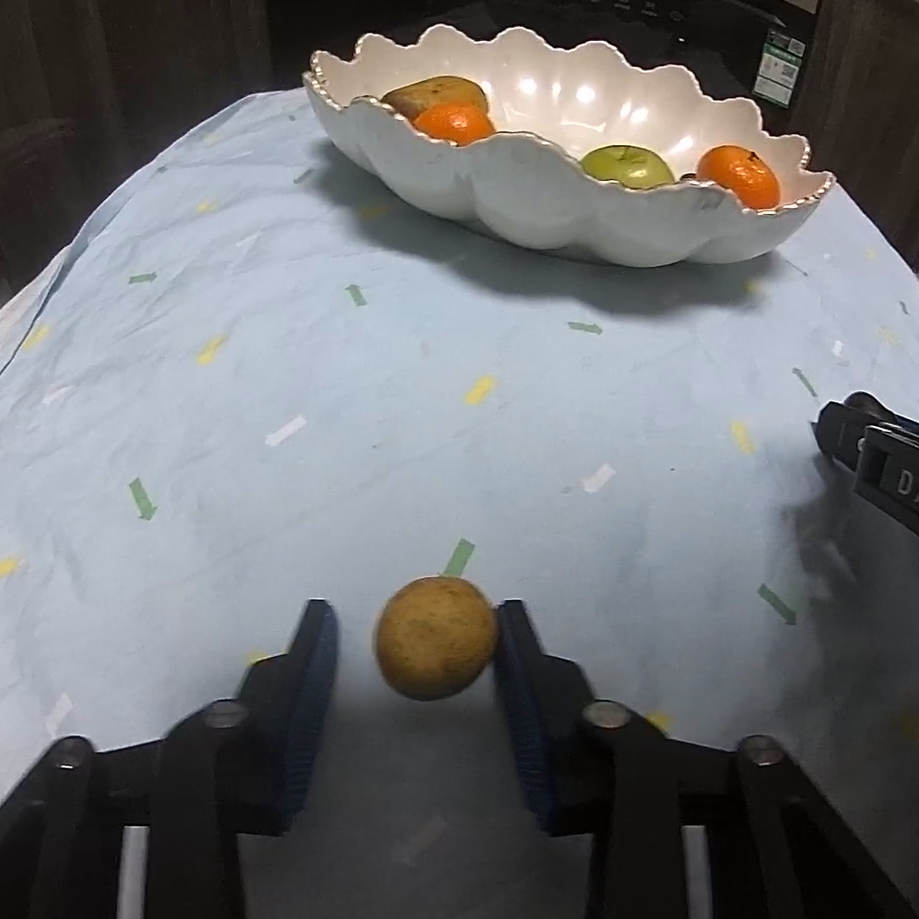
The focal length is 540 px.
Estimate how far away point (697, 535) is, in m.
0.141
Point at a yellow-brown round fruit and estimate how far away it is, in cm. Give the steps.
Position in the image: (436, 648)
Edge pixels: (373, 655), (496, 620)
Size in pixels = √((496 − 373)² + (655 − 620)²) = 128 px
Actual size ≈ 2.7 cm
Distance = focal length × actual size ÷ size in pixels = 540 × 2.7 ÷ 128 = 11.4 cm
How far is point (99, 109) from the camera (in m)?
0.329
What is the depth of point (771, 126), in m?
0.382
